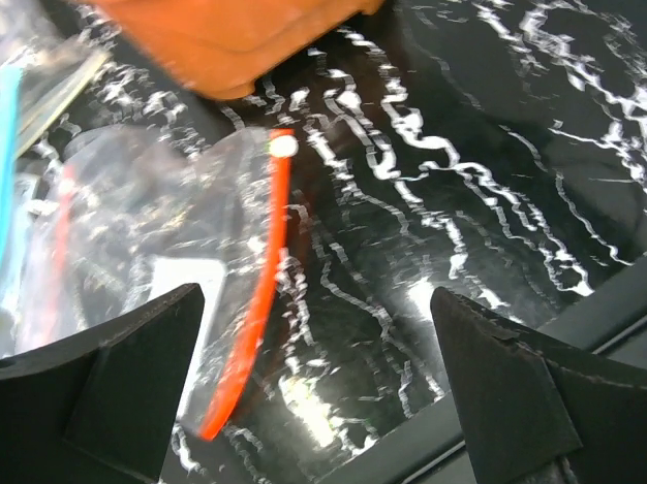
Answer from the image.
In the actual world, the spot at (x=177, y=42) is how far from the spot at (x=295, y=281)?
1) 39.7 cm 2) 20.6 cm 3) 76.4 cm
2
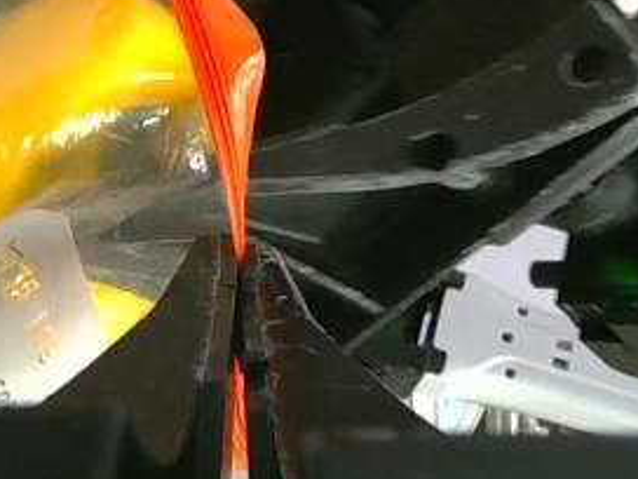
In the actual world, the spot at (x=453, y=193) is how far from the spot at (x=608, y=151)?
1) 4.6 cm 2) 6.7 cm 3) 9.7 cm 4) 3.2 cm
4
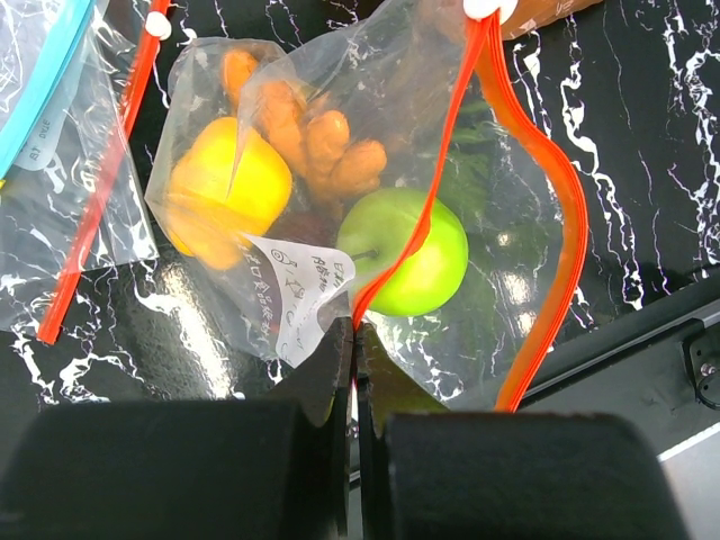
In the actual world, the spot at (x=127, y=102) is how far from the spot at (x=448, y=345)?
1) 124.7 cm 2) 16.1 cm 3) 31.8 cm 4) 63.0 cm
3
